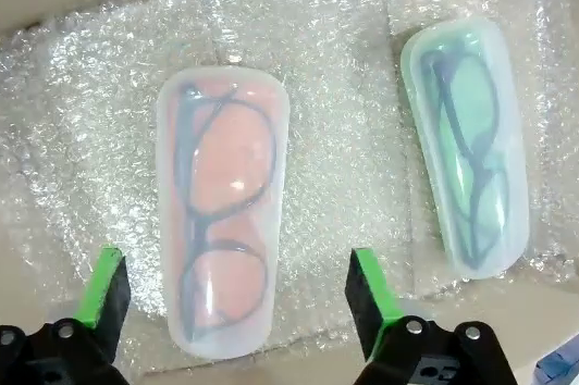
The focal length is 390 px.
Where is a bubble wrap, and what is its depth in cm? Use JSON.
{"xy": [341, 34], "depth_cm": 19.4}
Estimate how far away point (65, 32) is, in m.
0.163
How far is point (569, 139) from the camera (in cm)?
21.1
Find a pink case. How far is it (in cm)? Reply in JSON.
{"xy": [223, 219], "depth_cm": 20.7}
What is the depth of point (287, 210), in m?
0.219
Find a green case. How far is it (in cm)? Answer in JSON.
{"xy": [466, 147], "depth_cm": 19.8}
